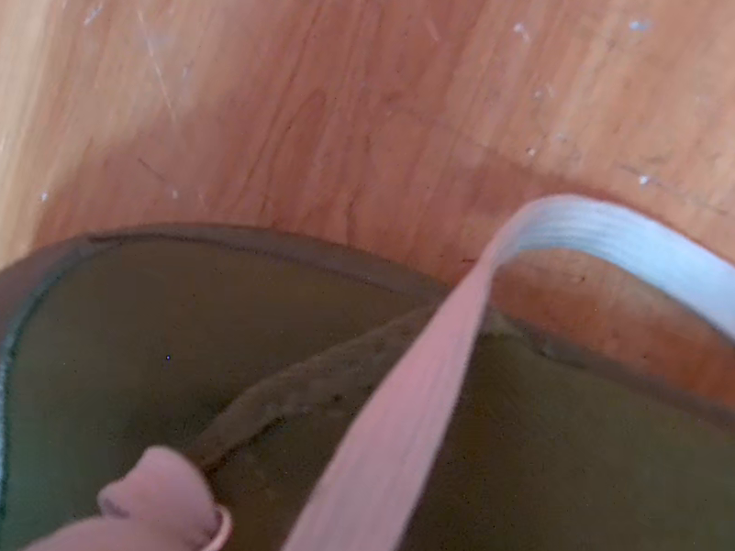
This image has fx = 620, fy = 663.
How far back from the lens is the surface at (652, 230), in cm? 10.2
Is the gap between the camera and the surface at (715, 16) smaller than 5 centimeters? no
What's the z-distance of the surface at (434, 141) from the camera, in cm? 12.8
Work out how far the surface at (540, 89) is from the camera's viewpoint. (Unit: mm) 115
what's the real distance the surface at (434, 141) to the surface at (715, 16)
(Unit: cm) 5.6
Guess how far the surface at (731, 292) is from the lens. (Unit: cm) 9.6
